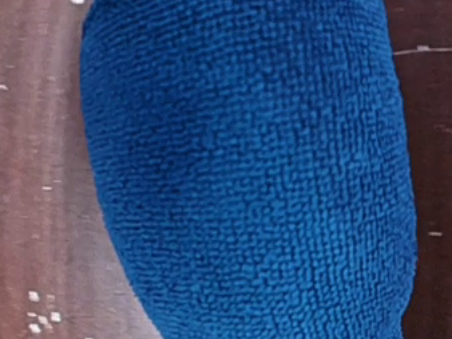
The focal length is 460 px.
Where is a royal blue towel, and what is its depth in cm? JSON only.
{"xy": [245, 113], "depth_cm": 6.4}
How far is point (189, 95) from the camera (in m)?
0.065
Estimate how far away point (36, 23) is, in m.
0.153
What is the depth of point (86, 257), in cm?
14.1
